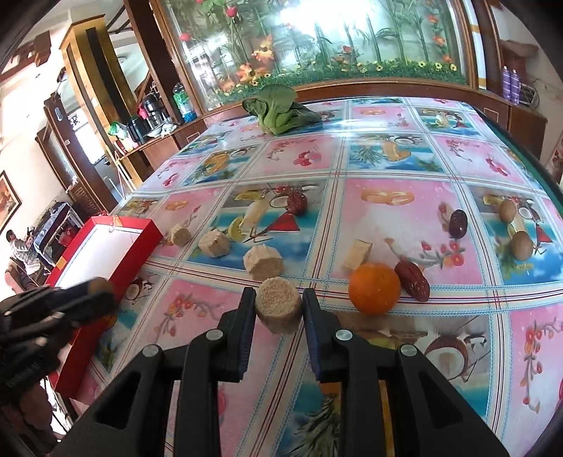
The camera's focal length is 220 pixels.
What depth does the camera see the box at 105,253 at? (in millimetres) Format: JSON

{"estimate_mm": 268}

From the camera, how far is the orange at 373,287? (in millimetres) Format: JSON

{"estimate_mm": 110}

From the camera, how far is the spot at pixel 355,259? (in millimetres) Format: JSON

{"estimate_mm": 135}

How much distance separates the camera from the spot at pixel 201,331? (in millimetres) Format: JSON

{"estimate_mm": 147}

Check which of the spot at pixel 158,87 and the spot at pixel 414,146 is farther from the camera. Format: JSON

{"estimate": "spot at pixel 158,87"}

